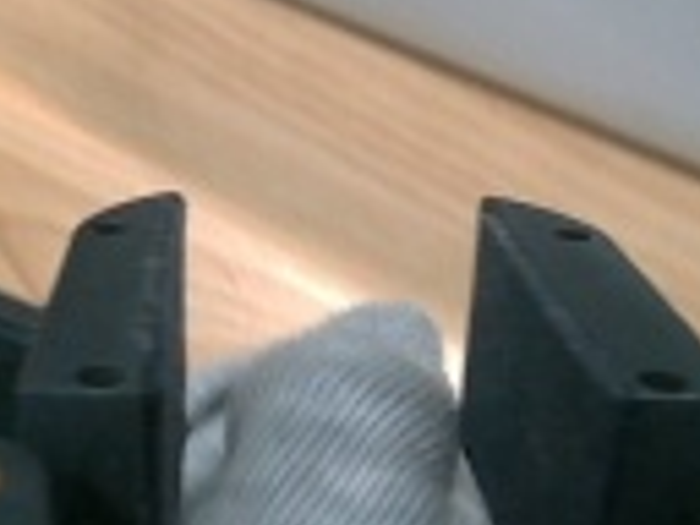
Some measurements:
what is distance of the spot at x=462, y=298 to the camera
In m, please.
approximately 0.183 meters

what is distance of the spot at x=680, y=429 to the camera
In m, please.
approximately 0.074 meters

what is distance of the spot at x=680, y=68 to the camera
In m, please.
approximately 0.176 meters

